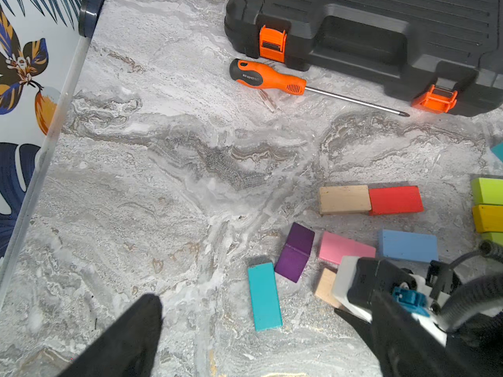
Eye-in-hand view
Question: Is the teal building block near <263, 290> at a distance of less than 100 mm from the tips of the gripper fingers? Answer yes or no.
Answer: No.

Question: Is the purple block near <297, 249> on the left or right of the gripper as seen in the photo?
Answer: Right.

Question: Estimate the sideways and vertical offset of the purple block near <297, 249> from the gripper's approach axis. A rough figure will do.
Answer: Right by 3 cm, then down by 12 cm.

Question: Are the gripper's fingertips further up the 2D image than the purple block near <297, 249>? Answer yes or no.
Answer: No.

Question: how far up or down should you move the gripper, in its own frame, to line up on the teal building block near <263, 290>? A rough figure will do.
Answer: Down by 16 cm.

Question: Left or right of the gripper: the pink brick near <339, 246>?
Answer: Right.

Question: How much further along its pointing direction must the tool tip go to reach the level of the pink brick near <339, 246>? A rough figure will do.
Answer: 16 cm.

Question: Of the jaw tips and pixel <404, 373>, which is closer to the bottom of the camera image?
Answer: Pixel <404, 373>.

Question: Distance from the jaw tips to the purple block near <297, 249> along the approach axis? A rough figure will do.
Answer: 15 cm.

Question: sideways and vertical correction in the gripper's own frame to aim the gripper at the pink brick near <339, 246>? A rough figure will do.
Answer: Right by 8 cm, then down by 13 cm.

